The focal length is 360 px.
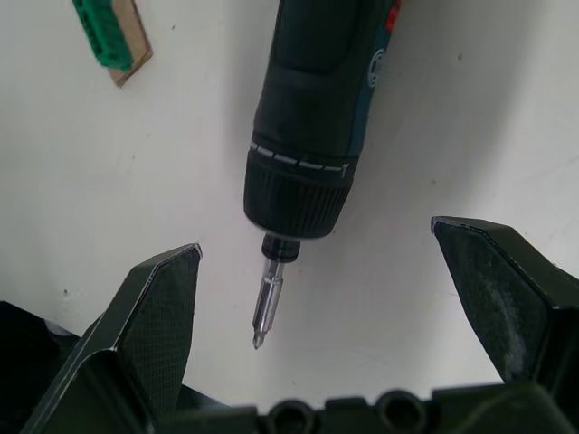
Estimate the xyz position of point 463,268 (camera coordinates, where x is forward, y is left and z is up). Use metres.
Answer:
(0.089, -0.043, -0.014)

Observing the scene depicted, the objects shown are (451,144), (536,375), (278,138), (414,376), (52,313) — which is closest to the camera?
(536,375)

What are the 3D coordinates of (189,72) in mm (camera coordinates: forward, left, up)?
(163, 47, 66)

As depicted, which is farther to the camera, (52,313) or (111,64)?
(52,313)

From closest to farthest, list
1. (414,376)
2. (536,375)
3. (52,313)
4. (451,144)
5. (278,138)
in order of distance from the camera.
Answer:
1. (536,375)
2. (278,138)
3. (451,144)
4. (414,376)
5. (52,313)

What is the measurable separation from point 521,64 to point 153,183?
17.0 centimetres

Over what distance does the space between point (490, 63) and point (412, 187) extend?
5.0cm

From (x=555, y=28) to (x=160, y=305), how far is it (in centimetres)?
14.3

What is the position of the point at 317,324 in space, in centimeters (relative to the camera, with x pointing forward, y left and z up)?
(17.3, -1.3, -5.3)

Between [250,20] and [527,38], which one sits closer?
[527,38]

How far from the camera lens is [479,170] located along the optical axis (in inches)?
5.13

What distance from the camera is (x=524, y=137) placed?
0.404ft

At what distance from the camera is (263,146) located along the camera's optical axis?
0.111 meters

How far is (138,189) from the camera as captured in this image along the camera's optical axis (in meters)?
0.192

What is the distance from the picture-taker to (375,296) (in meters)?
0.158

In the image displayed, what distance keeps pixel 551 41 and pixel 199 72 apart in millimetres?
136

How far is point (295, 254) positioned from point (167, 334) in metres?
0.059

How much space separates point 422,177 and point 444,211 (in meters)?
0.016

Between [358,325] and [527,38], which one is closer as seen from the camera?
[527,38]

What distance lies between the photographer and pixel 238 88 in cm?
15.6

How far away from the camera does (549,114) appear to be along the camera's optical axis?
0.119m

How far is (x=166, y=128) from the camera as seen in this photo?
0.576 feet

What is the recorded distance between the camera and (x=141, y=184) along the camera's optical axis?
0.191m
